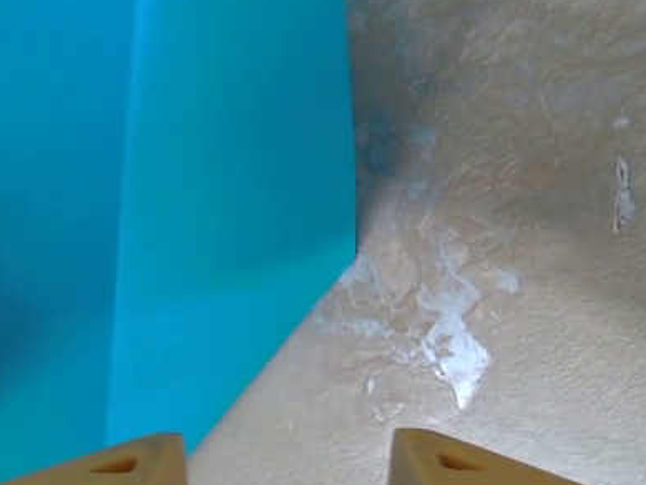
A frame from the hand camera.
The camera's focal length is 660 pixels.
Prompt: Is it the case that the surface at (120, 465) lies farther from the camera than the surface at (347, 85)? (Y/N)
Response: N

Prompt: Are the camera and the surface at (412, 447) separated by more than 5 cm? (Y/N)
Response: Y

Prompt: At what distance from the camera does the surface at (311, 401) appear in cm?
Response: 15.7

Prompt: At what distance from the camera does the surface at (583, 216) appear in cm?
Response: 11.6

